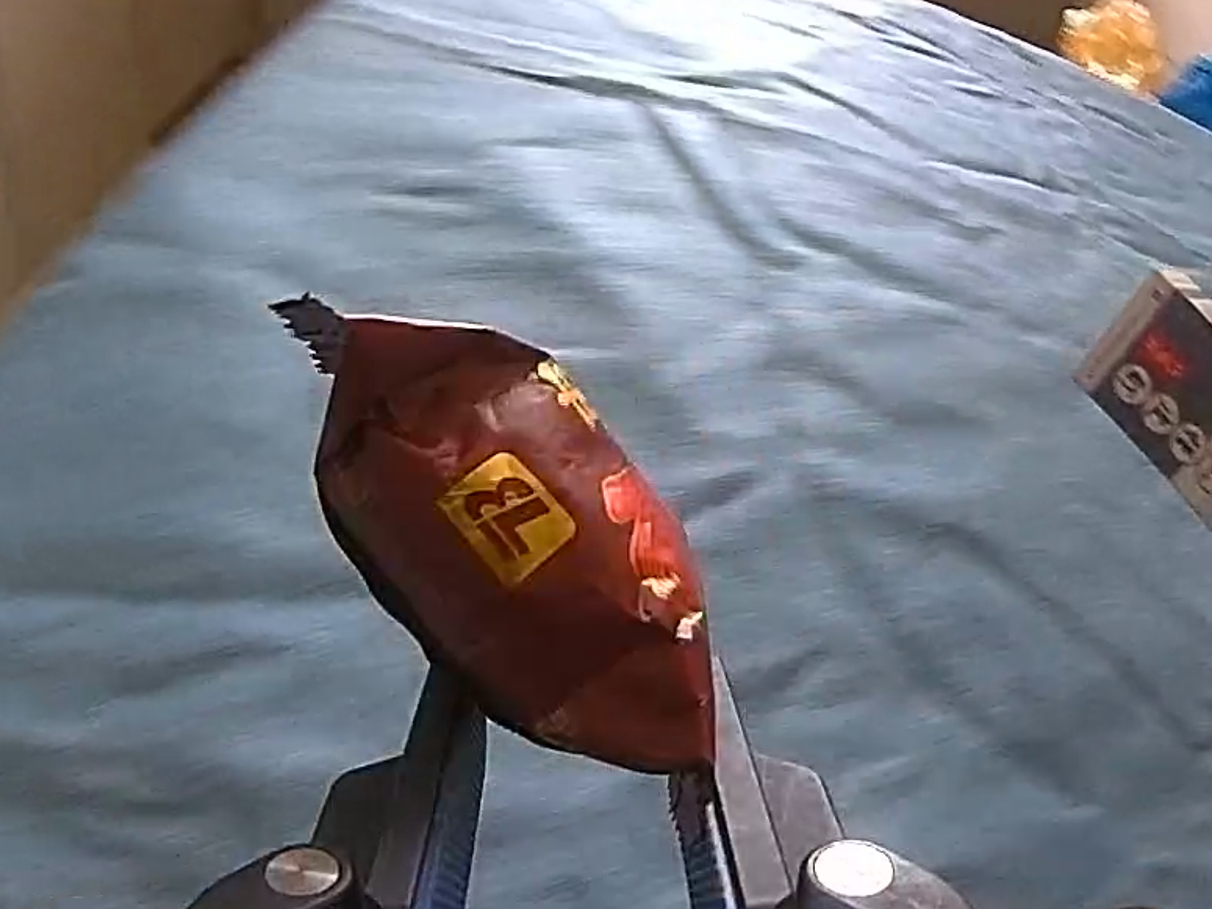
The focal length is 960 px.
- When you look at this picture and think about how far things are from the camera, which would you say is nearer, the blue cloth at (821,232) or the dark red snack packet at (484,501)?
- The dark red snack packet
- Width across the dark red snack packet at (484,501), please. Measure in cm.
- Around 3.2 cm
